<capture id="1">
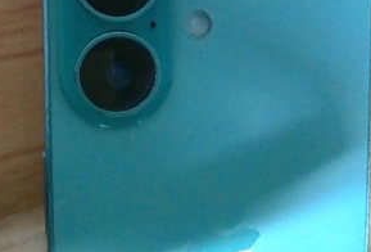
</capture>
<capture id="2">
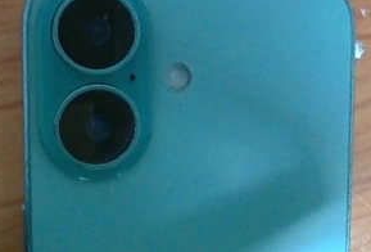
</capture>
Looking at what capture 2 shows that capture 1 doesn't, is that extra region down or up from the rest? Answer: up
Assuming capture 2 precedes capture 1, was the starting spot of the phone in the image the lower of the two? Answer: yes
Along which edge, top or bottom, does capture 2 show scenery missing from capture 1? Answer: top
